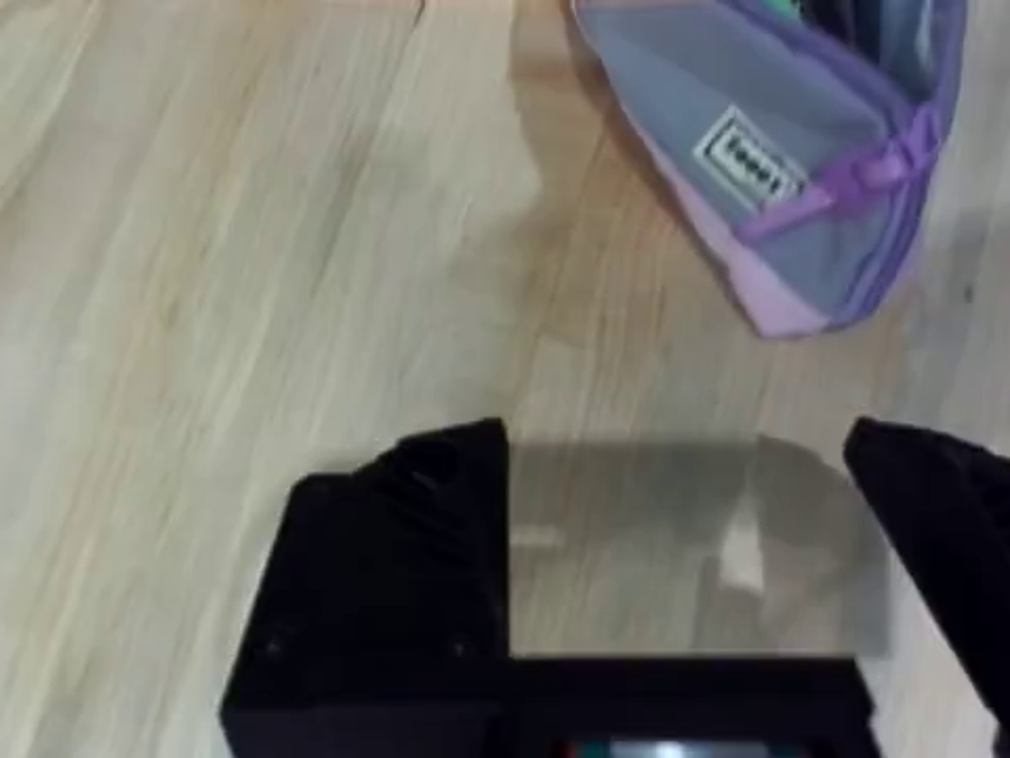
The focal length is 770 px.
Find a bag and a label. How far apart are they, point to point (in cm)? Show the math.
Bag: at (788, 95), depth ~ 23.5 cm
Label: at (741, 156), depth ~ 25.7 cm
Gap in the image plane ~ 1.4 cm
Depth gap = 25.7 - 23.5 = 2.2 cm
Straight-line distance = sqrt(gap in the image plane**2 + depth gap**2) = sqrt(1.4**2 + 2.2**2) = 2.6 cm
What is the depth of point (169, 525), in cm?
30.0
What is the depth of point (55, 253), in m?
0.321
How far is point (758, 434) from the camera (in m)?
0.296
